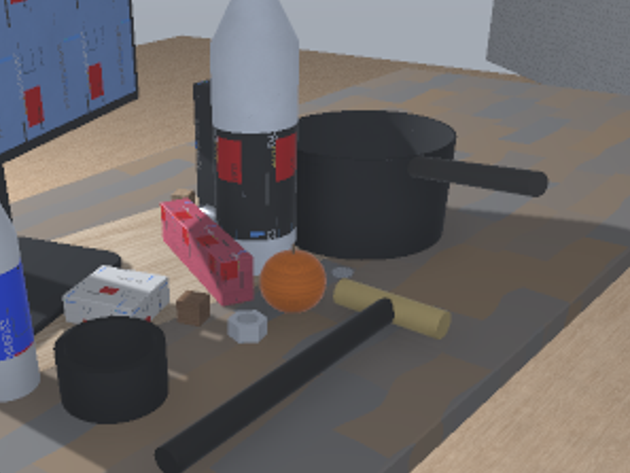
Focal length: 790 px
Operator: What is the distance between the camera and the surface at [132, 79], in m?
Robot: 0.985m
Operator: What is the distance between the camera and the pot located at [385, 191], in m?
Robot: 0.860m
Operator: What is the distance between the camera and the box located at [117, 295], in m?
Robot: 0.735m
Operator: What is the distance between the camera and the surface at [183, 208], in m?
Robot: 0.893m
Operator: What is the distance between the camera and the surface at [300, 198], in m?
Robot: 0.892m
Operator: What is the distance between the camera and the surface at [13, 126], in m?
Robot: 0.772m
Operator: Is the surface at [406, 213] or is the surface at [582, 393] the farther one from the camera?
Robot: The surface at [582, 393]
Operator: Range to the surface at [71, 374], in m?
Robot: 0.585m
